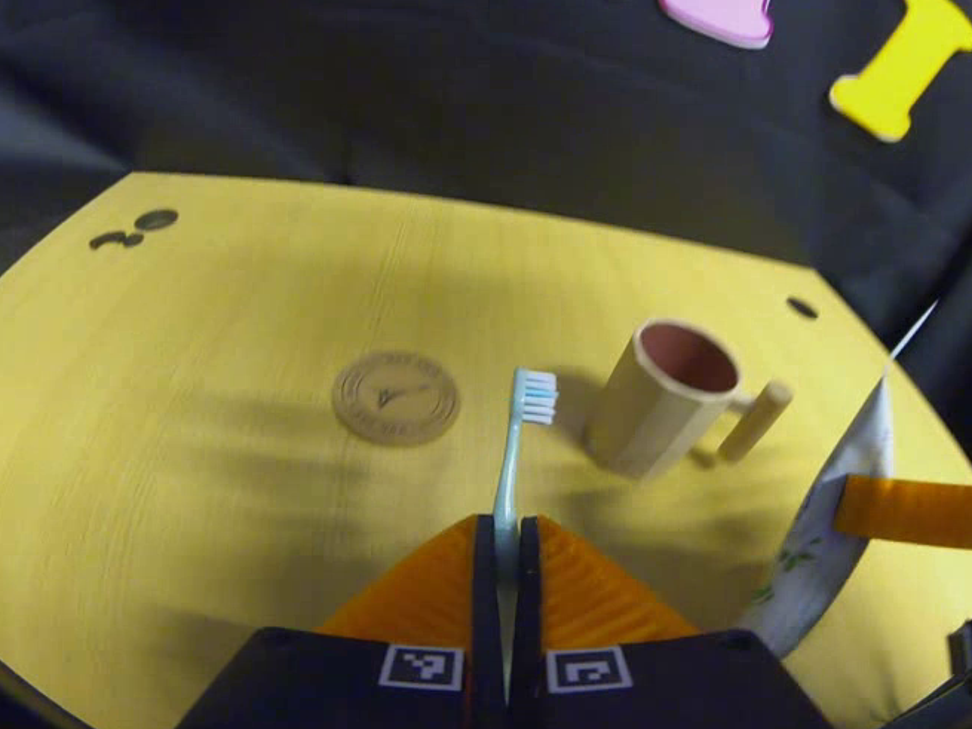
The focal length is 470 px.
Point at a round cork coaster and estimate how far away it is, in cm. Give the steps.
Position in the image: (395, 397)
Opposite edges: (331, 398), (459, 398)
Apparent size = 459 - 331 = 128 px
Actual size ≈ 9.5 cm
Depth = focal length × actual size / apparent size = 470 × 9.5 / 128 = 34.9 cm
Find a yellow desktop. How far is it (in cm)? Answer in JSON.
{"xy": [158, 469], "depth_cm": 22.7}
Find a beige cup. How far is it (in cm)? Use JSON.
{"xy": [662, 398], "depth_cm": 25.4}
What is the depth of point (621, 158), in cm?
54.9
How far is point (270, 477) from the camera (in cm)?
25.5
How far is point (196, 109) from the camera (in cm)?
44.7
